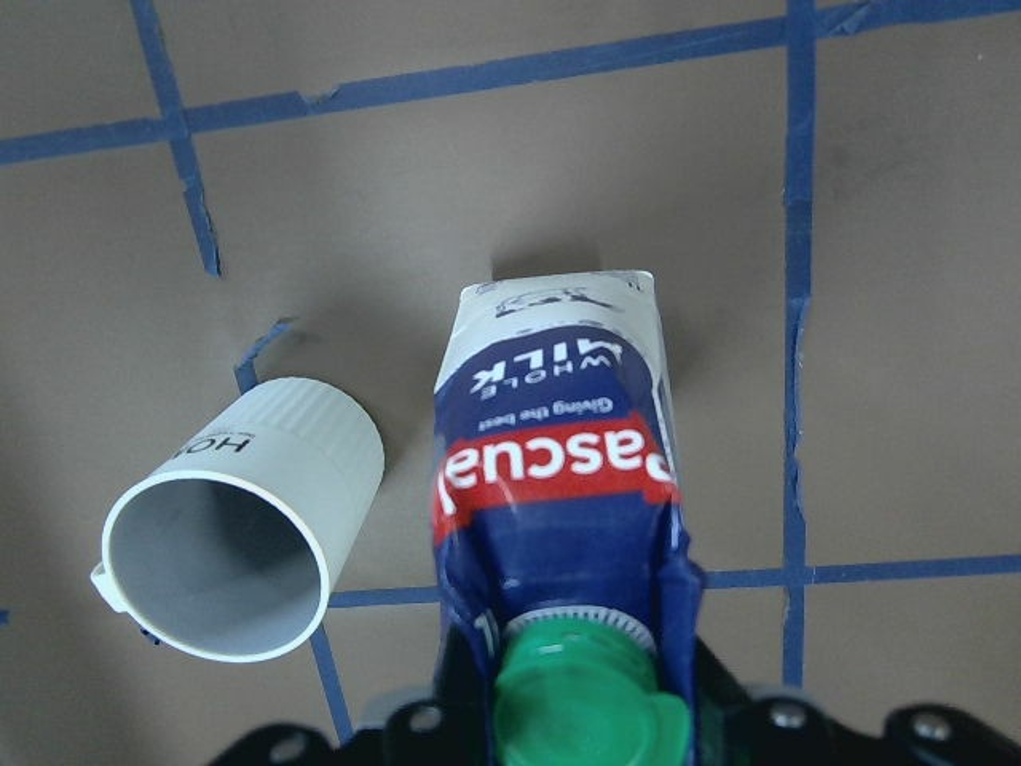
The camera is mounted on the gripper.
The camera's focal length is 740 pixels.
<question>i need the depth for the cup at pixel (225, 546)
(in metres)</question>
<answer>0.33 metres.</answer>
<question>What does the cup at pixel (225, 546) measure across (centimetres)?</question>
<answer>8 centimetres.</answer>
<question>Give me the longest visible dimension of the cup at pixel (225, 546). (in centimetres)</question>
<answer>12 centimetres.</answer>
